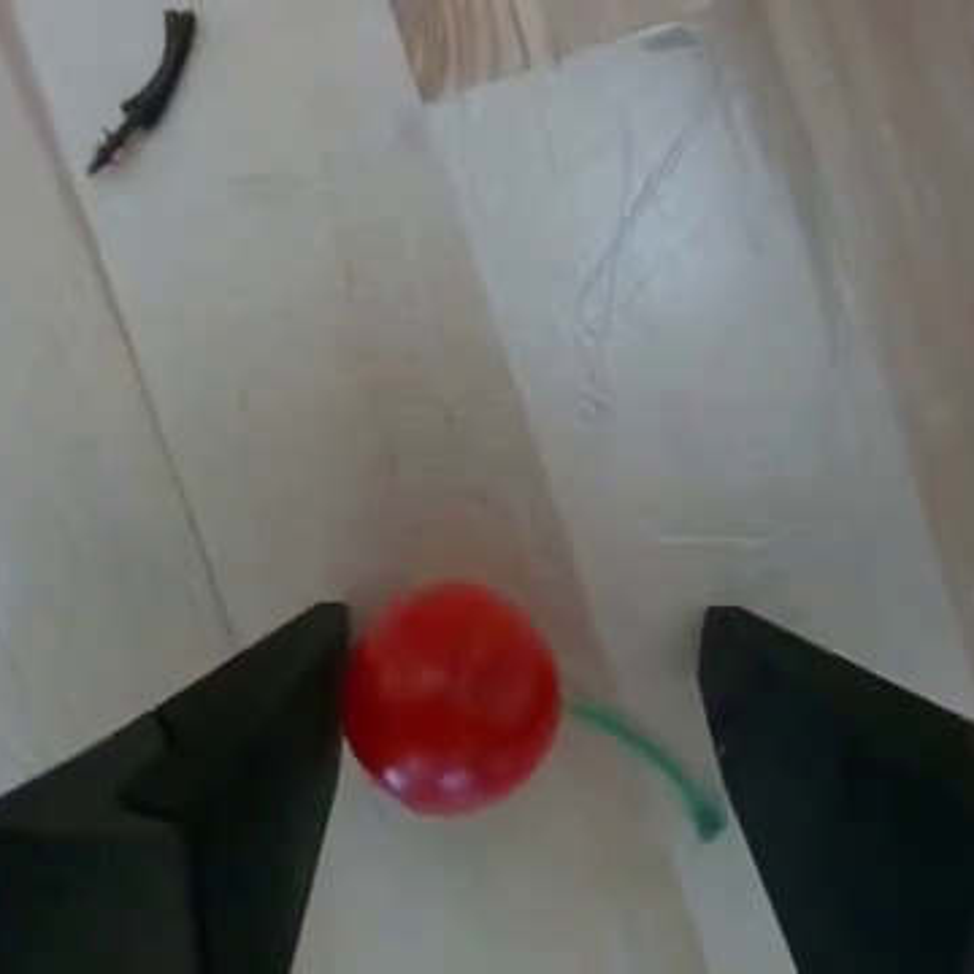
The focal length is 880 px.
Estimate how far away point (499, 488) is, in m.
0.110
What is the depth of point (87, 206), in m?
0.108
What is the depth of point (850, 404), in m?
0.109
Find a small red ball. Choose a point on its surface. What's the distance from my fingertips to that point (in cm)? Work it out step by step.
Where the fingertips would meet: at (531, 639), depth: about 10.9 cm
Small red ball: at (453, 704), depth: about 9.5 cm
Ahead = object depth - fingertip depth = 9.5 - 10.9 = -1.4 cm
Right of the fingertips: about -1.0 cm
Down from the fingertips: about 0.5 cm
Straight-line distance = sqrt(ahead^2 + right^2 + down^2) = sqrt((-1.4)^2 + (-1.0)^2 + 0.5^2) = 1.8 cm
